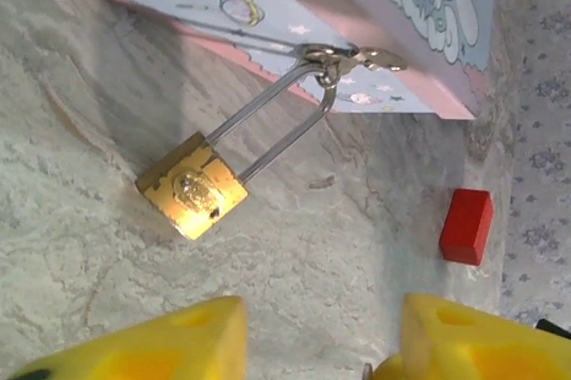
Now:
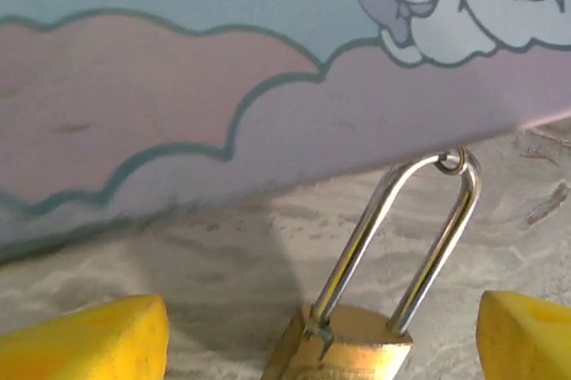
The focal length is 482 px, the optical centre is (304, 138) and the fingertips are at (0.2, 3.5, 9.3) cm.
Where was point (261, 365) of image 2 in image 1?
[138, 172]
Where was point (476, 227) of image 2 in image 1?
[283, 169]
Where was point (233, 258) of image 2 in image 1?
[153, 88]
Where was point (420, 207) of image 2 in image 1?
[262, 135]
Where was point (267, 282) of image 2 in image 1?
[165, 119]
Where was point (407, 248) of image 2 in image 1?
[245, 155]
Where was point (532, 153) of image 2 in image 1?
[325, 146]
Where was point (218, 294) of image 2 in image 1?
[134, 106]
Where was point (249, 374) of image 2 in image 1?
[128, 173]
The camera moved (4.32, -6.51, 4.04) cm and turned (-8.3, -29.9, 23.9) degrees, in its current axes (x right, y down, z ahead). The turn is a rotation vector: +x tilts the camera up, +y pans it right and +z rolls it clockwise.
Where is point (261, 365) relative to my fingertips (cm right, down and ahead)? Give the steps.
In image 1: (138, 172)
Lens distortion: small
With the camera's turn undone = (138, 172) rotated by (8.3, 29.9, -23.9) degrees = (403, 113)
Parallax in y = 113 − 365 = -252 px
Pixels from centre = 113 − 138 = -25 px
Depth = (focal length × move down − pixels from centre × move ahead) / parallax = (482 × (-6.51) − (-25) × 4.04) / (-252) = (-3137.82 − (-101)) / (-252) = -3036.82 / (-252) = 12.1 cm
Right of the camera = (x − centre x) × depth / focal length = (261 − 304) × 12.1 / 482 = -1.1 cm
Down from the camera = (y − centre y) × depth / focal length = (365 − 138) × 12.1 / 482 = 5.7 cm
From the fingertips = (right, down, depth) − fingertips = (-1.1, 5.7, 12.1) − (0.2, 3.5, 9.3) = (-1.3, 2.2, 2.8) cm
Between the fingers? no
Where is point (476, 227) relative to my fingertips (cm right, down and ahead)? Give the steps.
In image 1: (283, 169)
Lens distortion: small
With the camera's turn undone = (283, 169) rotated by (8.3, 29.9, -23.9) degrees = (547, 48)
Parallax in y = 48 − 227 = -179 px
Pixels from centre = 48 − 138 = -90 px
Depth = (focal length × move down − pixels from centre × move ahead) / parallax = (482 × (-6.51) − (-90) × 4.04) / (-179) = (-3137.82 − (-363.6)) / (-179) = -2774.22 / (-179) = 15.5 cm
Right of the camera = (x − centre x) × depth / focal length = (476 − 304) × 15.5 / 482 = 5.5 cm
Down from the camera = (y − centre y) × depth / focal length = (227 − 138) × 15.5 / 482 = 2.9 cm
From the fingertips = (right, down, depth) − fingertips = (5.5, 2.9, 15.5) − (0.2, 3.5, 9.3) = (5.3, -0.6, 6.2) cm
Between the fingers? no
